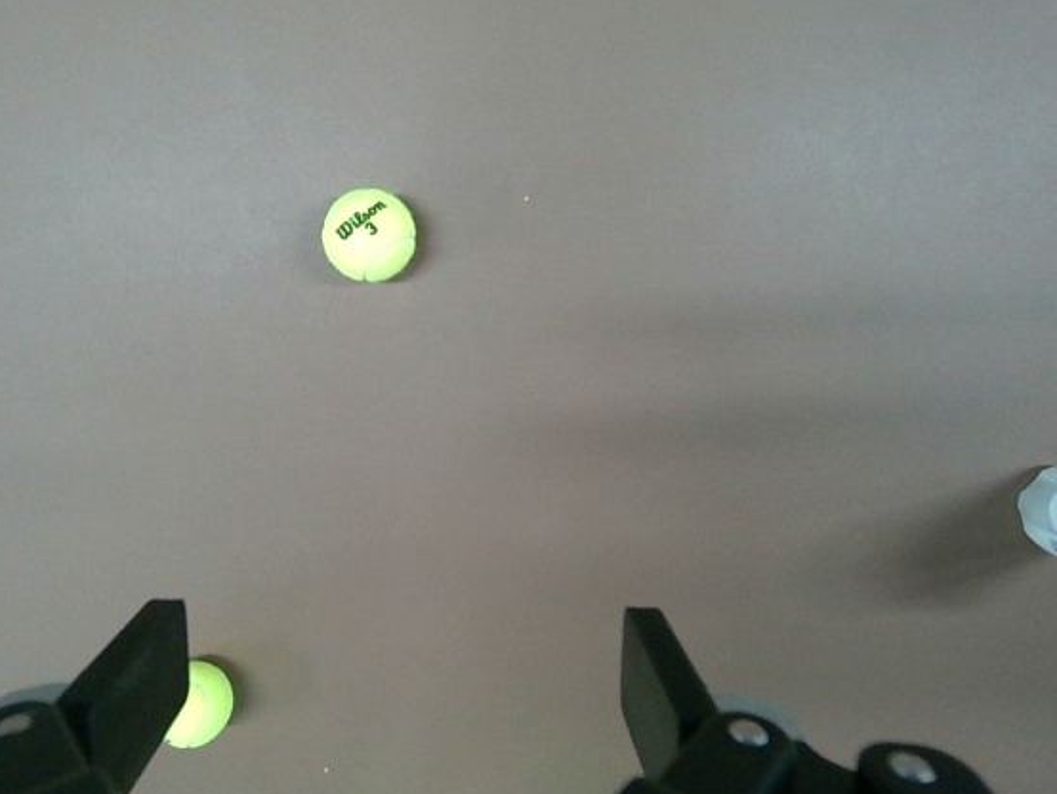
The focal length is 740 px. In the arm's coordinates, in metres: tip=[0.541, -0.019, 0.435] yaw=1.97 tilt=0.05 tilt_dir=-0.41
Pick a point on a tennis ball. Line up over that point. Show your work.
Tennis ball: at (367, 226)
Going straight down, the gripper lands at: (460, 378)
Offset right in the picture ≈ -0.062 m
Offset up in the picture ≈ 0.118 m
Picture right, in the arm's axes = (cos(yaw), sin(yaw)) = (cos(1.97), sin(1.97)) = (-0.389, 0.921)
Picture up, in the arm's axes = (-sin(yaw), cos(yaw)) = (-0.921, -0.389)
Move = offset right × picture right + offset up × picture up = -0.062 × (-0.389, 0.921) + 0.118 × (-0.921, -0.389) = (-0.085, -0.103) m
Target = tip + move = (0.541, -0.019) + (-0.085, -0.103) = (0.456, -0.122) m
Length of the move = √((-0.085)² + (-0.103)²) = 0.134 m
Lined up already (within 0.02 m)? 0.134 ≥ 0.02, so no
